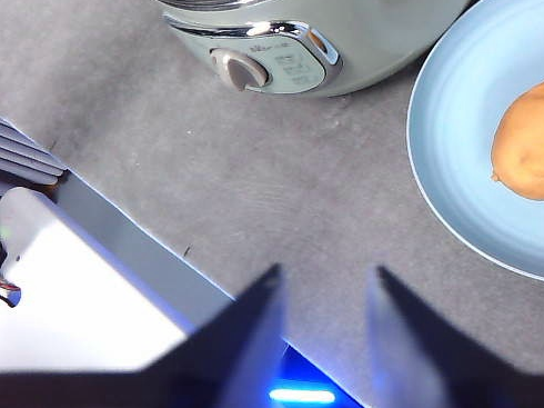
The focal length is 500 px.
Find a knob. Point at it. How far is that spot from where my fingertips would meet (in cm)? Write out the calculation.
Where the fingertips would meet: pixel (327, 276), depth: about 13.4 cm
Knob: pixel (238, 70), depth: about 31.8 cm
Ahead = object depth - fingertip depth = 31.8 - 13.4 = 18.4 cm
Right of the fingertips: about -5.7 cm
Down from the fingertips: about -9.5 cm
Straight-line distance = sqrt(ahead^2 + right^2 + down^2) = sqrt(18.4^2 + (-5.7)^2 + (-9.5)^2) = 21.5 cm
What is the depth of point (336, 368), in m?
0.33
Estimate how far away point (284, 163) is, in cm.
39.5
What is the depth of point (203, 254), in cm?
40.2
